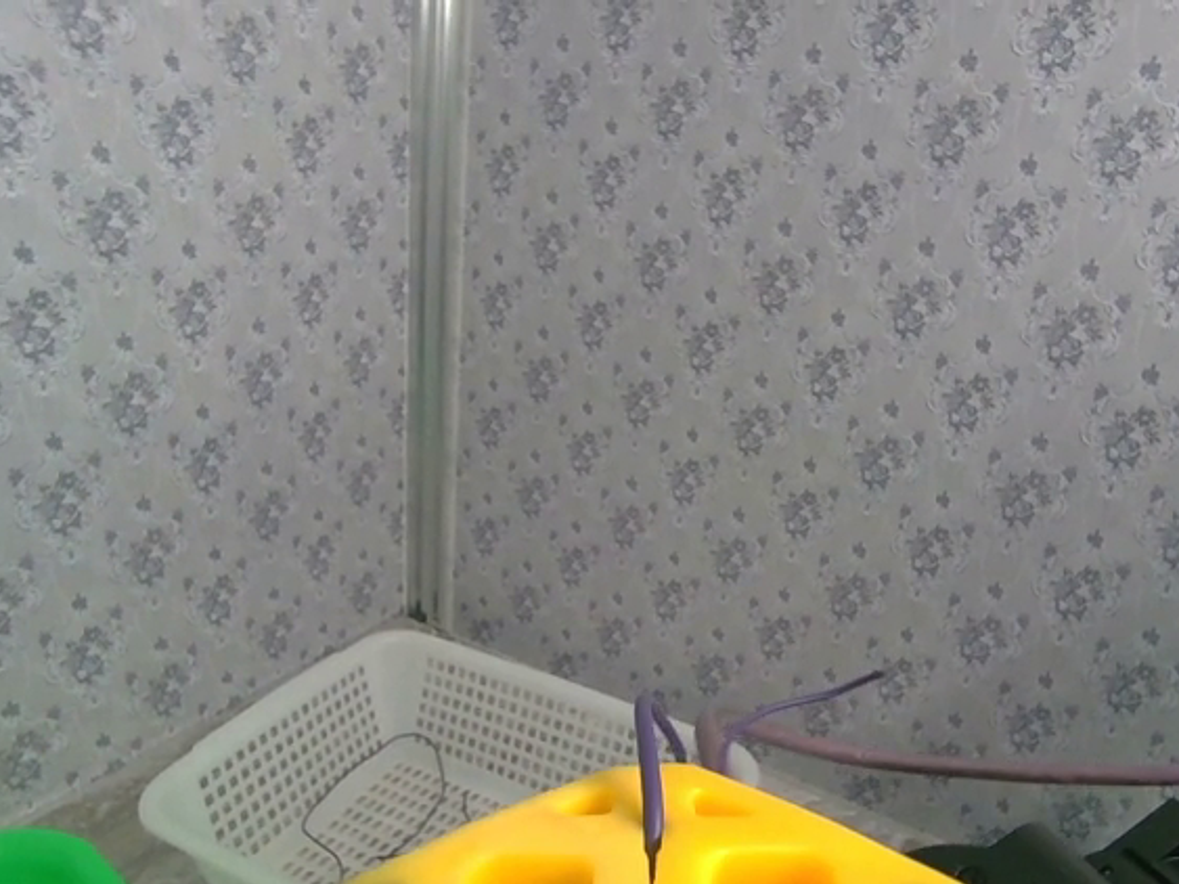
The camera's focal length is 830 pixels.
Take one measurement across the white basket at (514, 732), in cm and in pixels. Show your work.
Actual size ≈ 27.5 cm
Edge pixels: (194, 858), (547, 675)
Apparent size = √((547 - 194)² + (858 - 675)²) = 398 px
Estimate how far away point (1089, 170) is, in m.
0.568
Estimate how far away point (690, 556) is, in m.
0.813
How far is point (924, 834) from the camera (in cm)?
72.0
